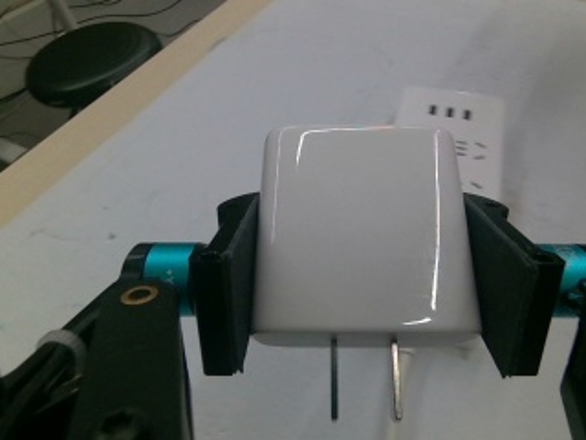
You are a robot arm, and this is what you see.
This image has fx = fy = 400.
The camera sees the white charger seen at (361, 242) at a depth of 0.091 m.
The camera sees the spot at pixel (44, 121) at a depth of 1.576 m.
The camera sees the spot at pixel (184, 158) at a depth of 0.372 m.
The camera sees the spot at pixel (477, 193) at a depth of 0.273 m.
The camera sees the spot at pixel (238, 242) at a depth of 0.083 m.
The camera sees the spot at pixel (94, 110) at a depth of 0.456 m.
